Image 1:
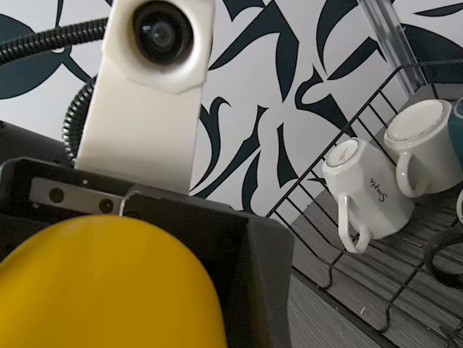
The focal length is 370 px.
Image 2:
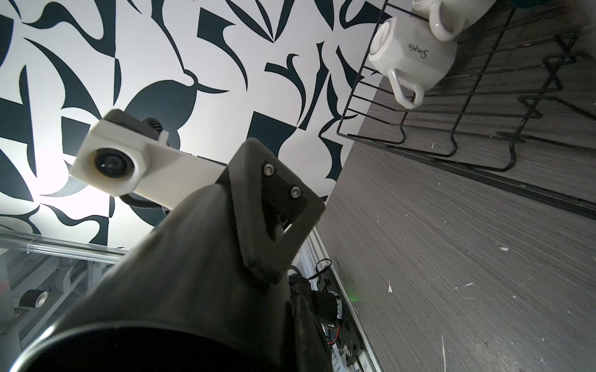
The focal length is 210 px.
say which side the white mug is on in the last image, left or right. Right.
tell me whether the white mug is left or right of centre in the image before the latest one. Right.
